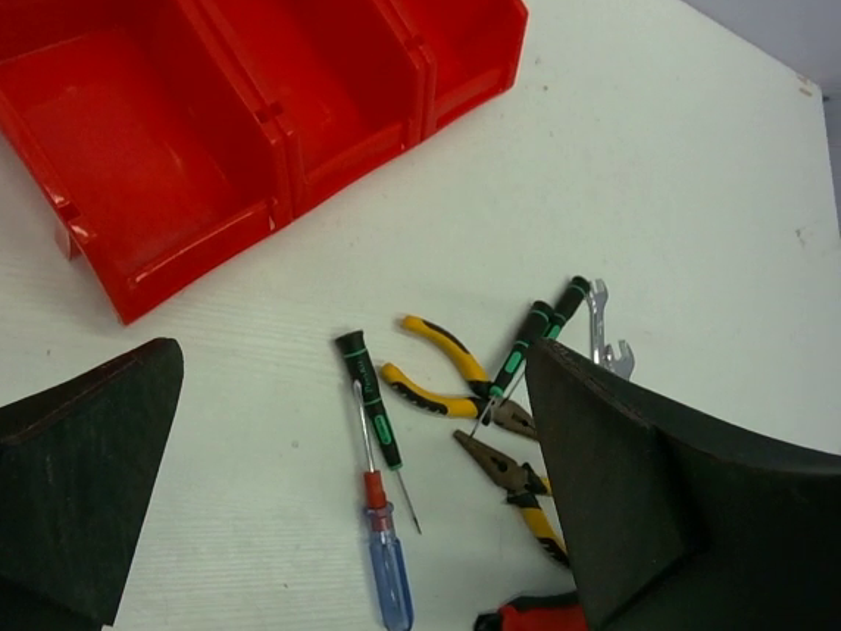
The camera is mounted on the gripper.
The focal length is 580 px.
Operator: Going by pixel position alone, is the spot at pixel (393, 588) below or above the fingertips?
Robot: The spot at pixel (393, 588) appears below the fingertips in the photo.
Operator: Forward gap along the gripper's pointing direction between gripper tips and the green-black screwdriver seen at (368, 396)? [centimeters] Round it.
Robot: The green-black screwdriver seen at (368, 396) is 10 centimeters ahead.
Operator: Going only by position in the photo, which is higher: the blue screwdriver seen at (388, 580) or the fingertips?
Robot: The fingertips are higher in the photo.
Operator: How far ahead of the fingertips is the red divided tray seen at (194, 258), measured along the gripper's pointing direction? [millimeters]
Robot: Approx. 134 millimeters.
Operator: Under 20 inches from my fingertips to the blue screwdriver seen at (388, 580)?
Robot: yes
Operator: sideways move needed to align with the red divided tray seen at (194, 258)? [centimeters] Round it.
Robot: My estimate is 9 centimeters to the left.
